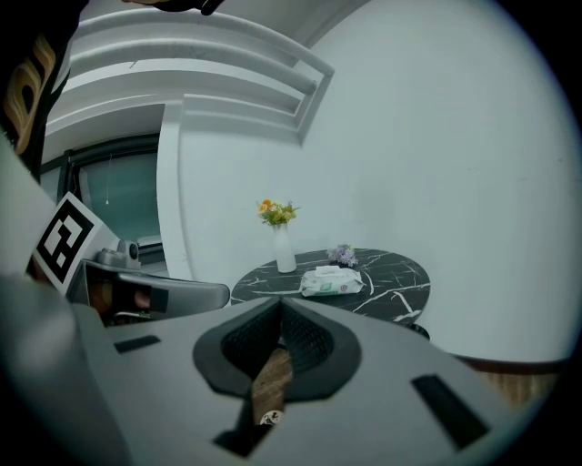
closer one? the spot at (247,158) / the spot at (218,261)

The spot at (218,261)

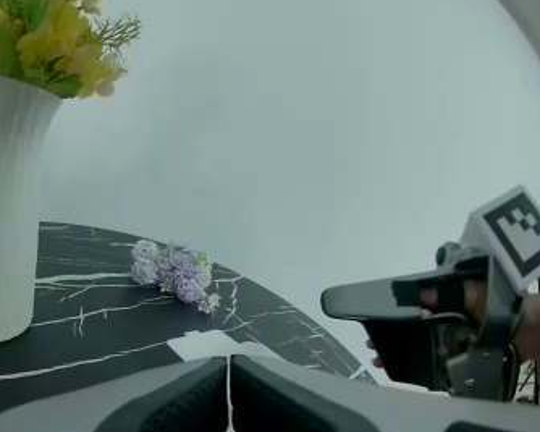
closer one? the spot at (448,217) / the spot at (175,47)

The spot at (175,47)

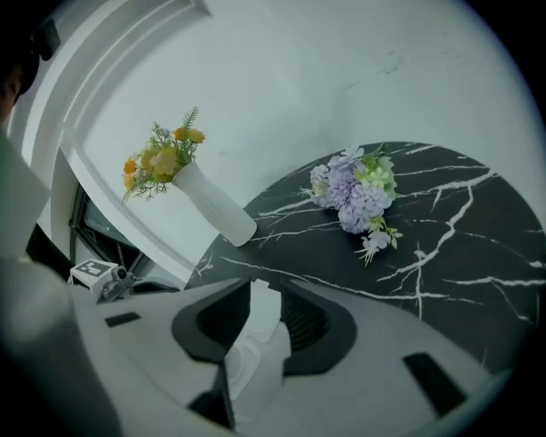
closer one? the spot at (353,262) / the spot at (243,235)

The spot at (353,262)

